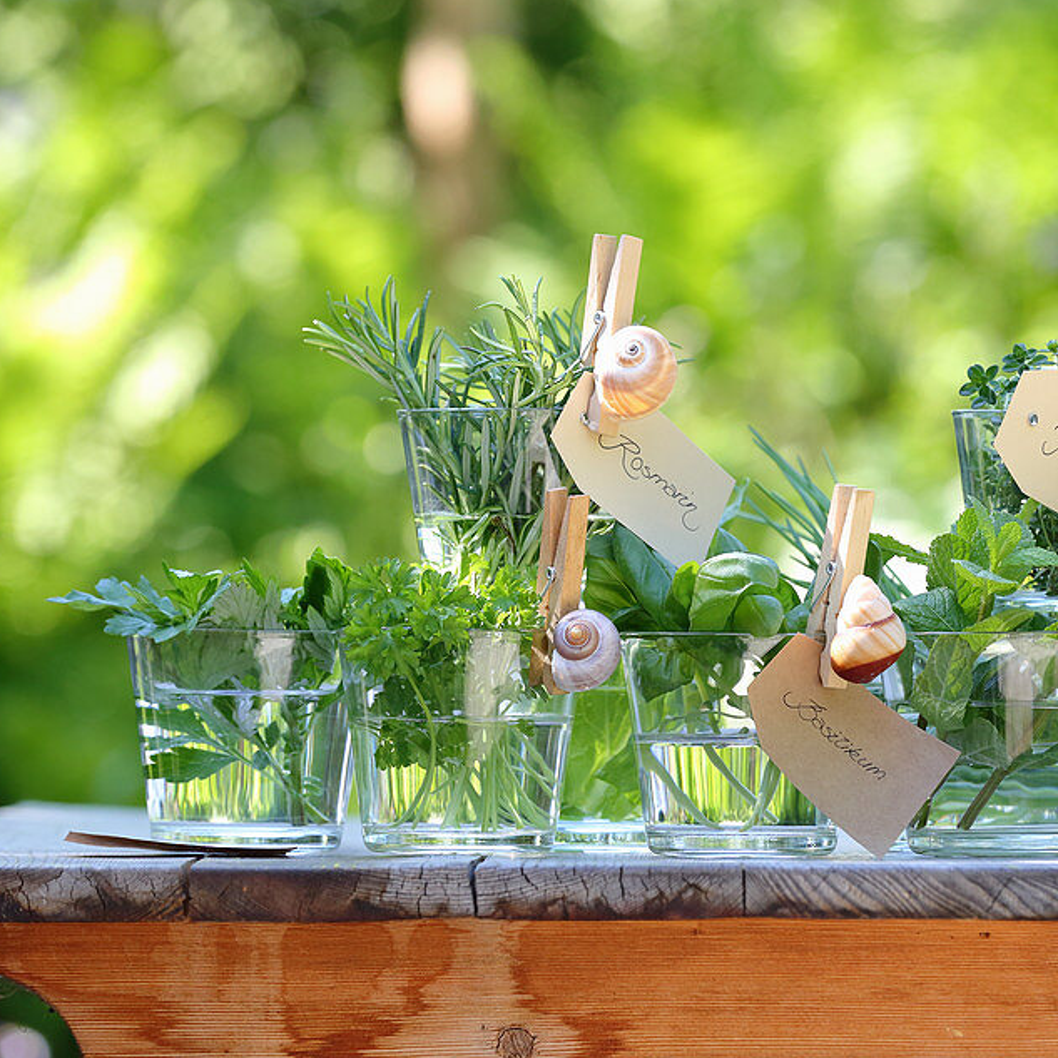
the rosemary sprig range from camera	33 inches
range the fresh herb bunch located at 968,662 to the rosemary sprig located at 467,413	8 inches
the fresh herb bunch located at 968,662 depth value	31 inches
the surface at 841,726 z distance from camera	31 inches
